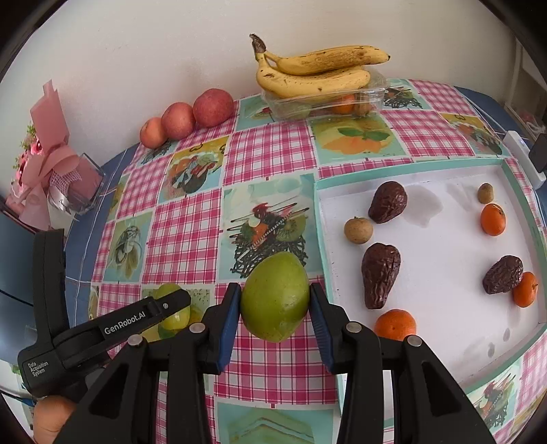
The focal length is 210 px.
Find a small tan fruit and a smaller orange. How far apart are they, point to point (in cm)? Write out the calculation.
Small tan fruit: pixel (358, 229), depth ≈ 17.0 cm
Smaller orange: pixel (396, 324), depth ≈ 12.5 cm
Gap across the image ≈ 7.3 cm
Depth gap = 17.0 − 12.5 = 4.5 cm
Total distance = √(gap across the image² + depth gap²) = √(7.3² + 4.5²) = 8.6 cm
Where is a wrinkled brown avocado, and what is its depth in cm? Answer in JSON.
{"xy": [380, 264], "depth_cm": 14.7}
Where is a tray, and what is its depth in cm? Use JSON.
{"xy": [447, 255], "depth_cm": 15.3}
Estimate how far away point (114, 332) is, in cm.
8.7
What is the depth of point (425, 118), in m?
0.23
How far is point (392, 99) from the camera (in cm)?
26.7
